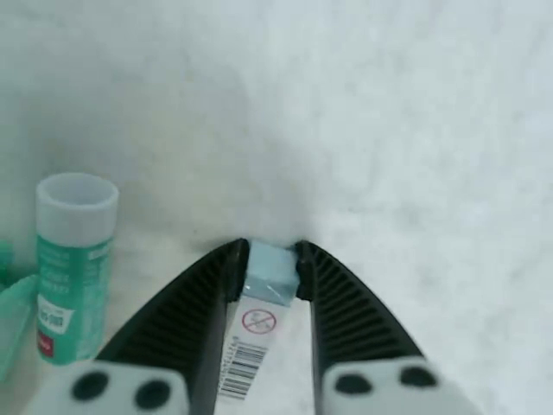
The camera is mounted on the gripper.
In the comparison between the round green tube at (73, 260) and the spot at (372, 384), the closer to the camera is the spot at (372, 384).
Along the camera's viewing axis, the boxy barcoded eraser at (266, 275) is 12.8 cm out.
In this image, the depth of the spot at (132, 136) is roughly 13.2 cm.
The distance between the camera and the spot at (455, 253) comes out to 14.8 cm.
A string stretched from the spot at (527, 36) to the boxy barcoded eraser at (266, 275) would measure 10.9 cm.
